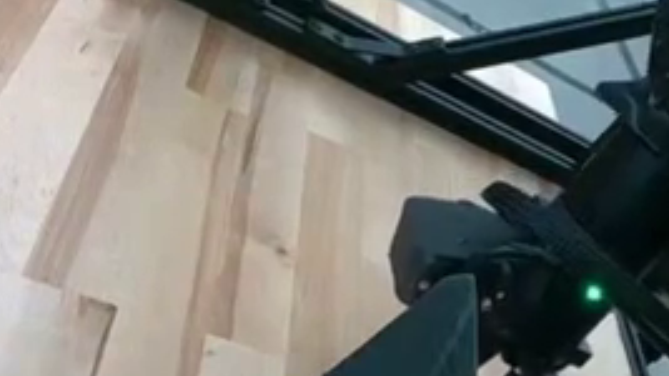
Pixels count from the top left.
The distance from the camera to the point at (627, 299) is 35 cm.
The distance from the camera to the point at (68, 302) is 41 cm.
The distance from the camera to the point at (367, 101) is 65 cm.
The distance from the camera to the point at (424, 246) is 35 cm.
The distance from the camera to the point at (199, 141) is 52 cm.
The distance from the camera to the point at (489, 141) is 69 cm.
